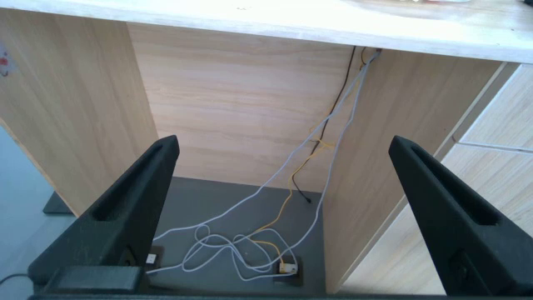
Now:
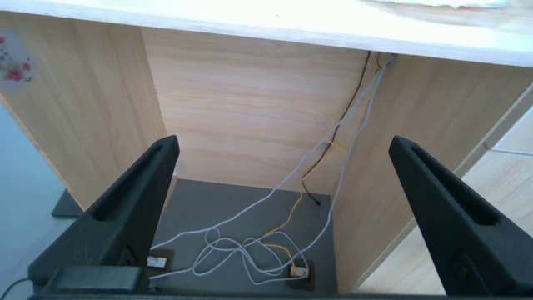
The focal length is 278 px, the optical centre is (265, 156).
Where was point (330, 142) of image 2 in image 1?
[318, 140]
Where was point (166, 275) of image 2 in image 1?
[155, 271]
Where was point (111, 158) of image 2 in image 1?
[96, 154]
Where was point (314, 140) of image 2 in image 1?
[303, 137]
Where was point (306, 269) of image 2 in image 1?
[294, 266]
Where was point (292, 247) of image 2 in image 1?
[281, 243]
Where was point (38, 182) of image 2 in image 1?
[30, 179]
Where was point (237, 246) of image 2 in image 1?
[227, 242]
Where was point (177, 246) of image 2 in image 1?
[167, 242]
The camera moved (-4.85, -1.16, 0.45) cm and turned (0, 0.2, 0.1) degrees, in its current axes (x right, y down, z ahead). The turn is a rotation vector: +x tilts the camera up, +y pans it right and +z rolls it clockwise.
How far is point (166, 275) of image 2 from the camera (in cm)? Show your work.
In image 1: (155, 271)
Lens distortion: small
With the camera's turn undone = (155, 271) rotated by (0, -0.2, -0.1) degrees = (154, 271)
Parallax in x = 154 - 166 = -12 px
Pixels from centre = 154 - 265 = -111 px
Depth = (focal length * move right - pixels from centre * move ahead) / parallax = (278 * (-4.85) - (-111) * 0.45) / (-12) = (-1348.3 - (-49.95)) / (-12) = -1298.35 / (-12) = 108.2 cm
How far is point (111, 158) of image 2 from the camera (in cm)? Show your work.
In image 1: (96, 154)
Lens distortion: small
With the camera's turn undone = (96, 154) rotated by (0, -0.2, -0.1) degrees = (95, 154)
Parallax in x = 95 - 111 = -16 px
Pixels from centre = 95 - 265 = -170 px
Depth = (focal length * move right - pixels from centre * move ahead) / parallax = (278 * (-4.85) - (-170) * 0.45) / (-16) = (-1348.3 - (-76.5)) / (-16) = -1271.8 / (-16) = 79.5 cm
